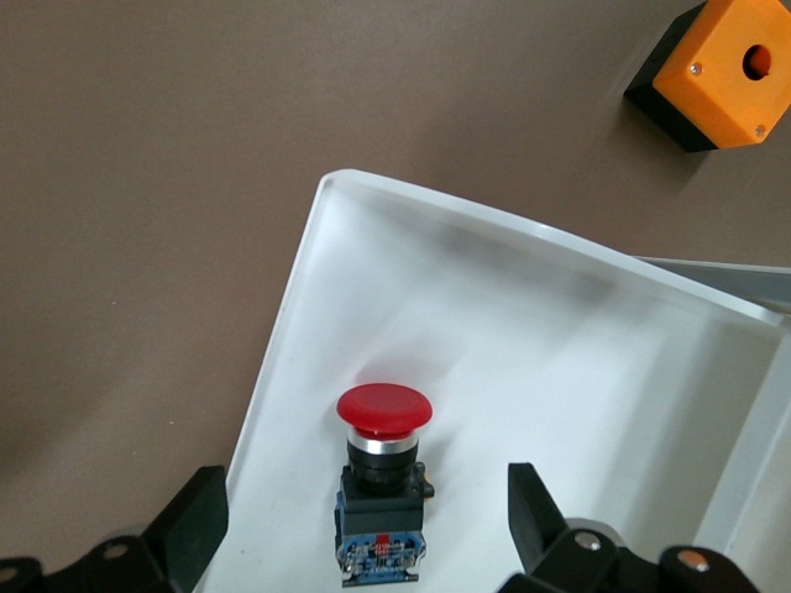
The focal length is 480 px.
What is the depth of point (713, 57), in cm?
30.2
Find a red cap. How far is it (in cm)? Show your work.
Location: (386, 410)
Opposite edges: (338, 412), (431, 412)
Size in pixels = 431 - 338 = 93 px
Actual size ≈ 3.7 cm
Depth = focal length × actual size / size in pixels = 480 × 3.7 / 93 = 19.1 cm
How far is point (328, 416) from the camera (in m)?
0.209
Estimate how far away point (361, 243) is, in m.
0.197
